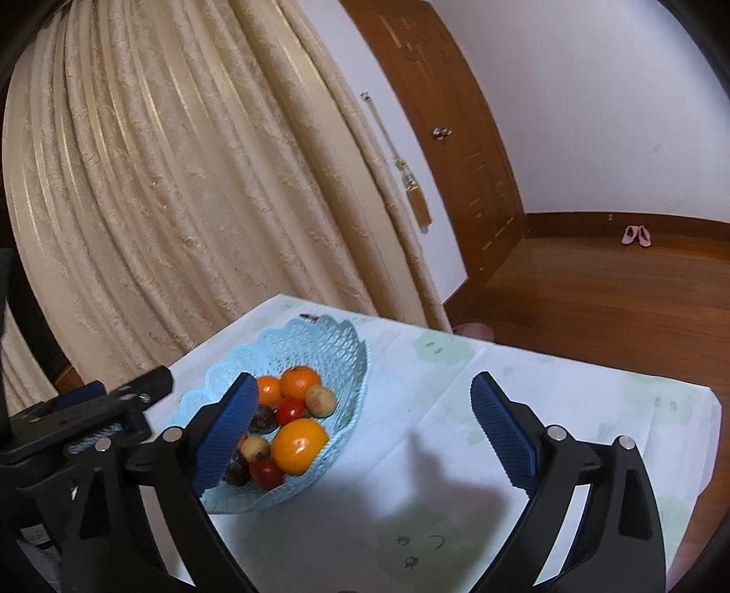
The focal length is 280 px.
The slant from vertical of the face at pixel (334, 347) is 41°.
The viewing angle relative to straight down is 67°.
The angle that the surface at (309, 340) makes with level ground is 57°.
